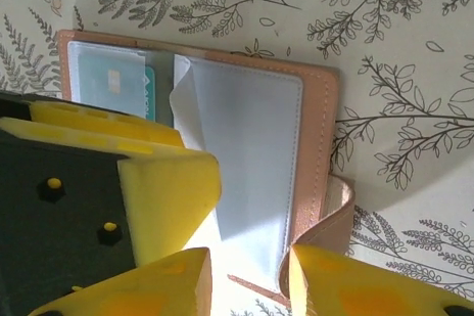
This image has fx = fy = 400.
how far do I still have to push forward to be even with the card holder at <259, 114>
2.8 in
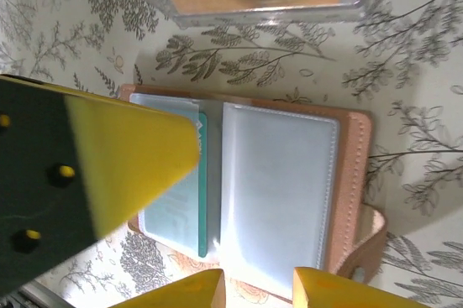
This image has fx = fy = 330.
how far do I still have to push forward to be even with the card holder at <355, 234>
1.9 in
